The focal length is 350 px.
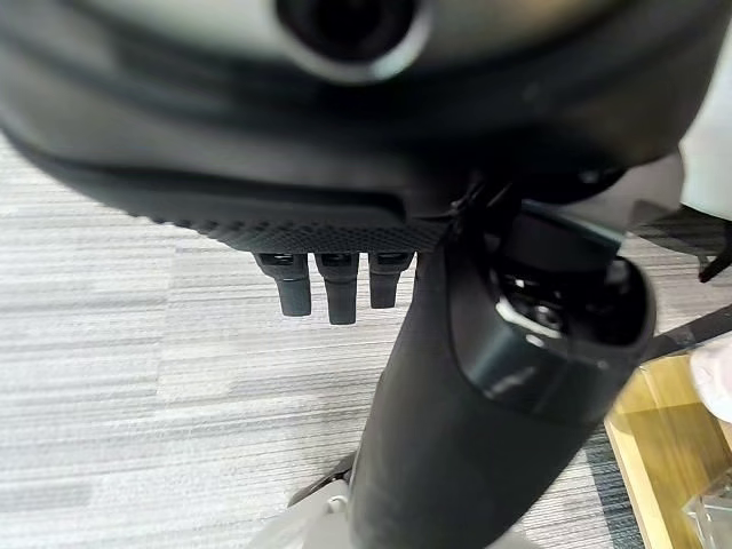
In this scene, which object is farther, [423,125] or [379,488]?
[379,488]

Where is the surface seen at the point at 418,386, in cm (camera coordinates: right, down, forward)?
(0.7, 1.8, 6.6)

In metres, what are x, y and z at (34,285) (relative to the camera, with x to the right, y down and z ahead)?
(-0.625, -0.006, 0.615)

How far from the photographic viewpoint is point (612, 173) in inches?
2.27

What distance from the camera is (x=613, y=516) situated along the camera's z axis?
0.60 metres

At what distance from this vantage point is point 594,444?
2.083 feet

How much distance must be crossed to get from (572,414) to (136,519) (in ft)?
2.34

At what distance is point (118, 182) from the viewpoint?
0.05 metres

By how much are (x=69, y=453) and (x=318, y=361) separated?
16.22 inches

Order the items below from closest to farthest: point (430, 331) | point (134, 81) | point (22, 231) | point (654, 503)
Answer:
point (134, 81) < point (430, 331) < point (654, 503) < point (22, 231)

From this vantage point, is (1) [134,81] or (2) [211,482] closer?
(1) [134,81]

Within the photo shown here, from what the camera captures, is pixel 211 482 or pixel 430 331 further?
pixel 211 482

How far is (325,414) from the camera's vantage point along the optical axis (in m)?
0.60

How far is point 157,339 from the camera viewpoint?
0.61 metres

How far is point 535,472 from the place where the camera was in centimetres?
6.0

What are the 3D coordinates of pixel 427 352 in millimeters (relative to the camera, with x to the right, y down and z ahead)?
(8, 12, 64)

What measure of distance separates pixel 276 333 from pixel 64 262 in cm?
40.9

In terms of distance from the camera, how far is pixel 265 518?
0.55 meters

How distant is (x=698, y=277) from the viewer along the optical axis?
763 mm

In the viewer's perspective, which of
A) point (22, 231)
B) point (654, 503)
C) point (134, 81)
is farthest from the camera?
point (22, 231)

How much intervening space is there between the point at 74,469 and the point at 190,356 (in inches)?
9.17

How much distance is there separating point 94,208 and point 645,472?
104.1 centimetres

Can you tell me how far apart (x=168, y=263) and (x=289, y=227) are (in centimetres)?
69.1
